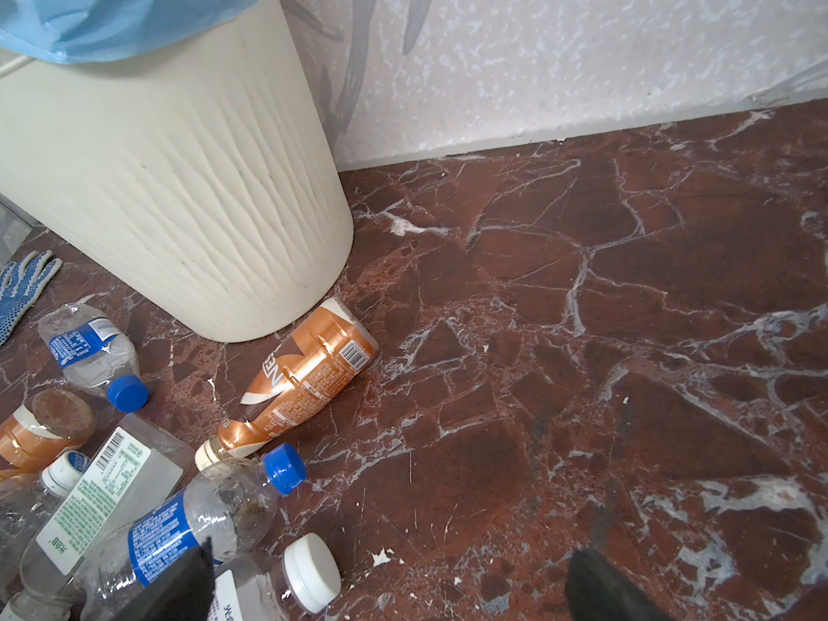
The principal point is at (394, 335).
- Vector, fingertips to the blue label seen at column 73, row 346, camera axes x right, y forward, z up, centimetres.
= (-31.6, 30.0, 5.0)
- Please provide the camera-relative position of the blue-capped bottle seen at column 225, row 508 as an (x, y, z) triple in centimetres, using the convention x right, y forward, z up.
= (-10.3, 25.0, -9.8)
